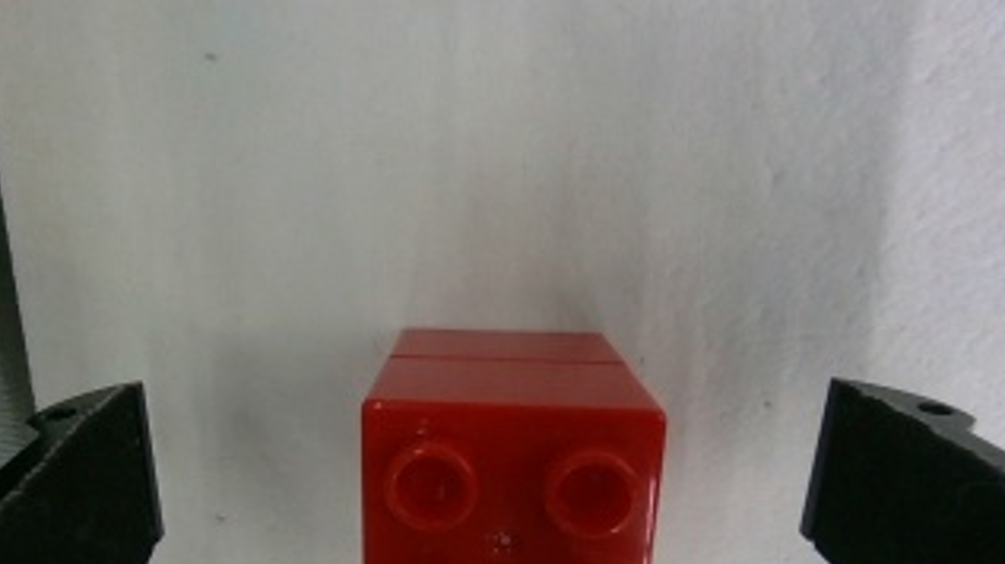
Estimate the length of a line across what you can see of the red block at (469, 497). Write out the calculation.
Real size ≈ 3.0 cm
Edges: (362, 493), (654, 505)
Size in pixels = sqrt((654 - 362)^2 + (505 - 493)^2) = 292 px
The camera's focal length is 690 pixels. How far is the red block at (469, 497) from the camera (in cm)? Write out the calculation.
Depth = focal length * real size / size in pixels = 690 * 3.0 / 292 = 7.1 cm
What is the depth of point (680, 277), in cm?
10.2
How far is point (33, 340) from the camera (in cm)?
11.3
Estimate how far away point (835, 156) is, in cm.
9.6
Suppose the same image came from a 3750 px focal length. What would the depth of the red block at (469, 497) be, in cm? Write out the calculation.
Depth = focal length * real size / size in pixels = 3750 * 3.0 / 292 = 38.5 cm
